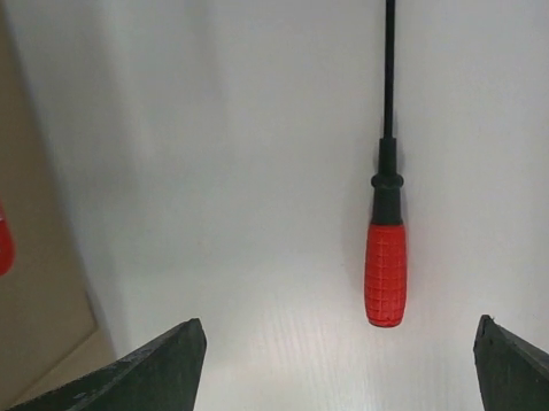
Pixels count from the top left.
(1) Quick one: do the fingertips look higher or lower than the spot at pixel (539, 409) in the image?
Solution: In the image, the fingertips appear higher than the spot at pixel (539, 409).
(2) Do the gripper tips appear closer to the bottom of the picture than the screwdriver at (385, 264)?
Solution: Yes.
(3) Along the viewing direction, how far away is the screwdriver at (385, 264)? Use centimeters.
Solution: The screwdriver at (385, 264) has a depth from the camera of 25.2 cm.
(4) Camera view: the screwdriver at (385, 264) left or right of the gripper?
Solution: In this image, the screwdriver at (385, 264) sits on the gripper's right.
